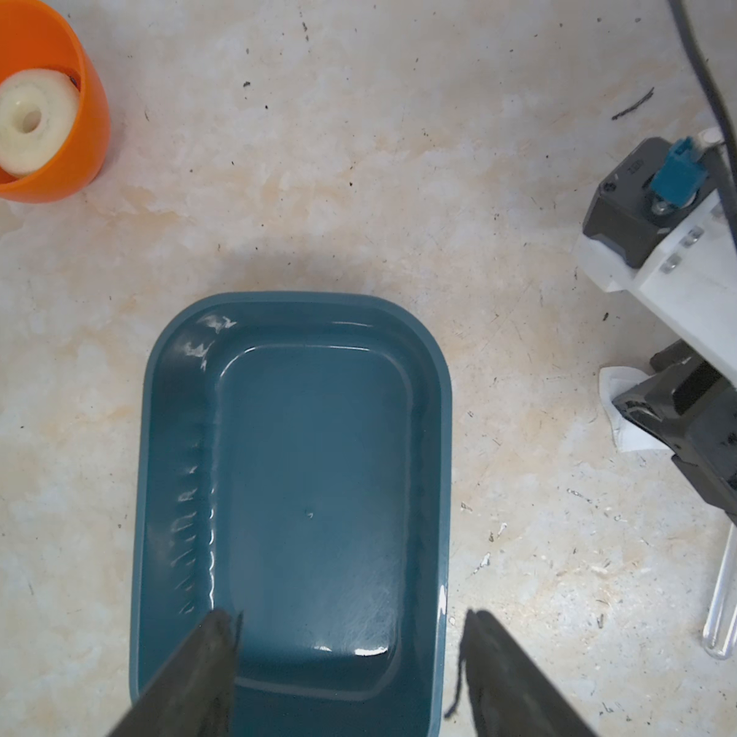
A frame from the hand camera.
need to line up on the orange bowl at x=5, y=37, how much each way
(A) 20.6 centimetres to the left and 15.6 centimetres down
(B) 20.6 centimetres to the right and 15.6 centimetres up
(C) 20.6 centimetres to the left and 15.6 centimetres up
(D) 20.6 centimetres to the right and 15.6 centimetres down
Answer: (C)
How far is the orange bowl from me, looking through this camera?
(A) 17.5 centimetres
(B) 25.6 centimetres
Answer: (B)
